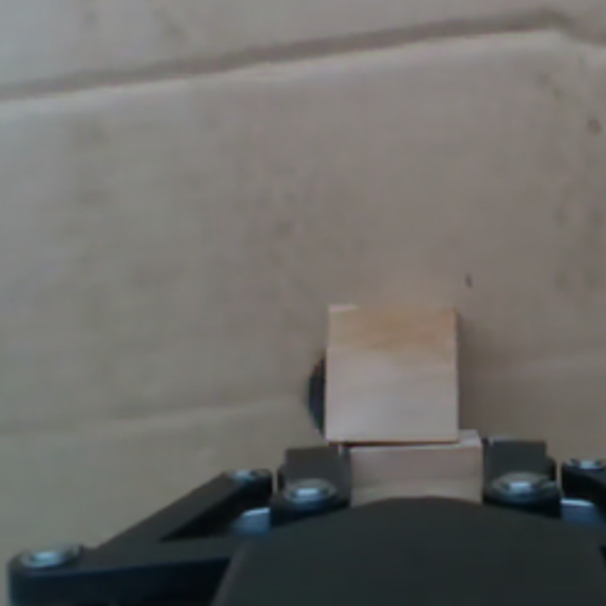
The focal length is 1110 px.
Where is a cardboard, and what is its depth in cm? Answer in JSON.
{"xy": [332, 13], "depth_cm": 29.8}
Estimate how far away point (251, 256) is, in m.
0.288
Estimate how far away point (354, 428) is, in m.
0.249
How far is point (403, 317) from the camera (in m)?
0.255
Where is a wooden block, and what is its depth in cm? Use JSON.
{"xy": [391, 401], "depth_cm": 25.0}
